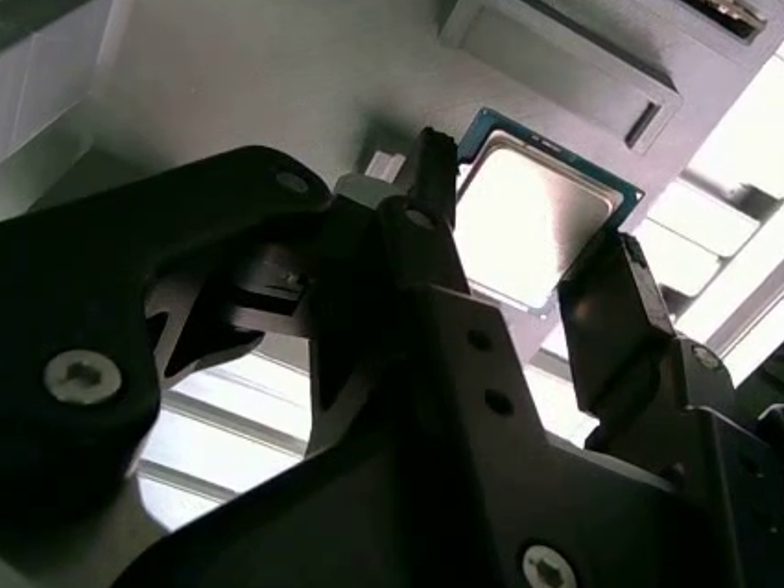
Wider than 0.03 meters? I mean the grey moulded fixture plate at column 500, row 26. (Y/N)
Answer: N
Roughly how long would you say the grey moulded fixture plate at column 500, row 26 is?
Answer: 0.058 meters
distance from camera to the grey moulded fixture plate at column 500, row 26?
Answer: 0.165 meters
